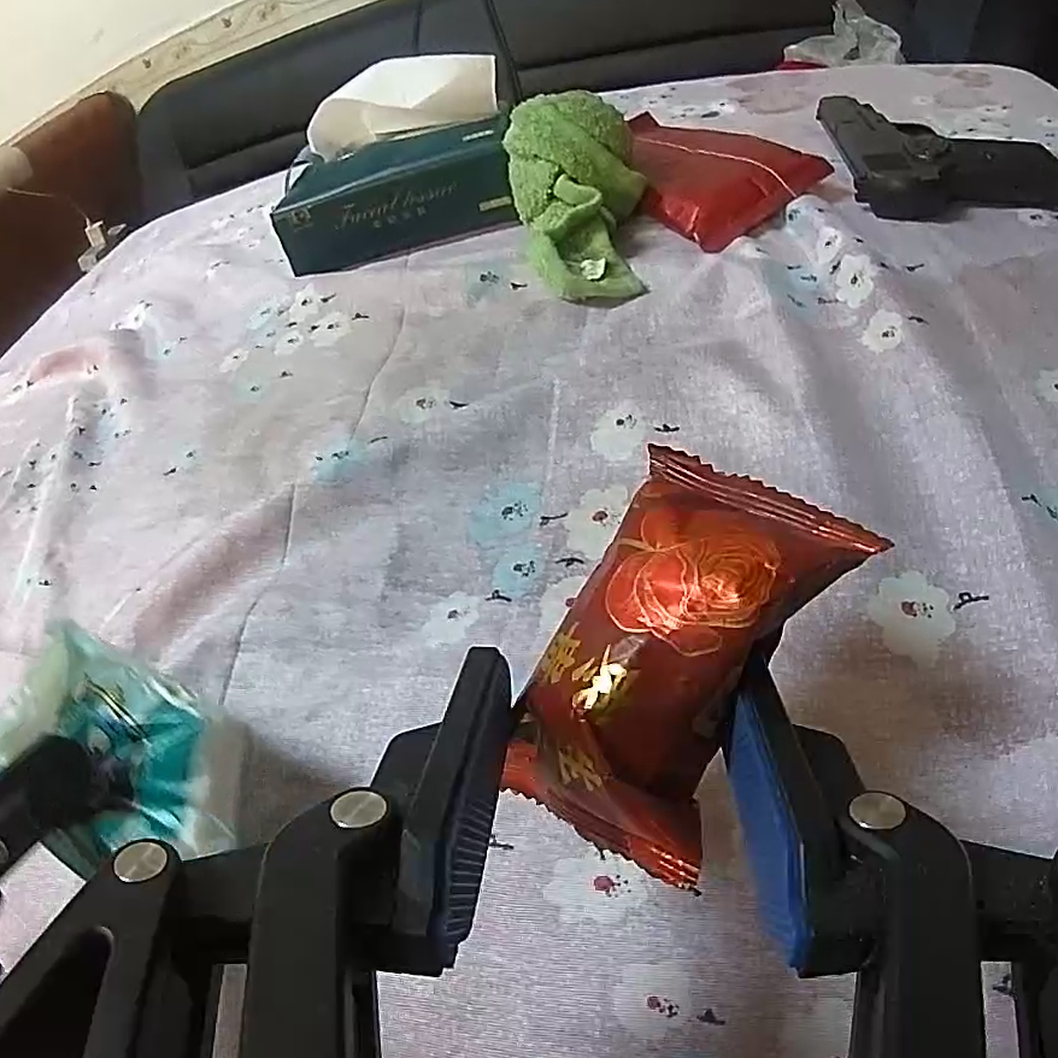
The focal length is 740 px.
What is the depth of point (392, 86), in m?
0.376
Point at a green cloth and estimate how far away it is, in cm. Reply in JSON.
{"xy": [571, 180], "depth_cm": 32.7}
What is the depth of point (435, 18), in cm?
123.0
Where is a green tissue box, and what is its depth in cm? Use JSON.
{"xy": [391, 197], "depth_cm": 37.1}
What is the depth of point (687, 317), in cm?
28.1
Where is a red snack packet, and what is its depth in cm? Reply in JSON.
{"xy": [712, 556], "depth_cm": 11.2}
